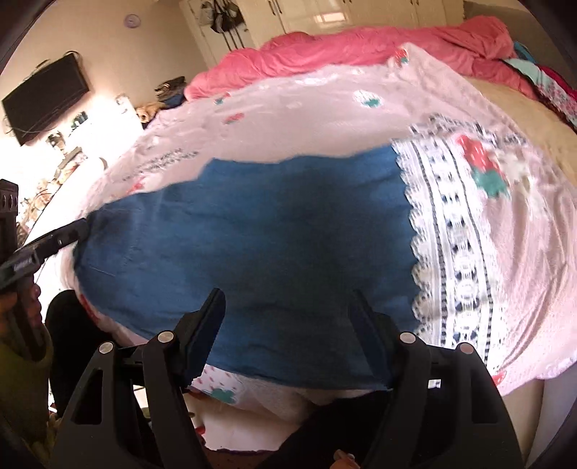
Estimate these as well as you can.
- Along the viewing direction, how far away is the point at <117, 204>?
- 11.0 in
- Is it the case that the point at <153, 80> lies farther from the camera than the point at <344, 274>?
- Yep
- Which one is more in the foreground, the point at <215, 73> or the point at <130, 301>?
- The point at <130, 301>
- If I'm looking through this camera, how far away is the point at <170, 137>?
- 20.1 in
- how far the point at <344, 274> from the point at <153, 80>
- 109.2 in
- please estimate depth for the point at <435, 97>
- 10.4 in
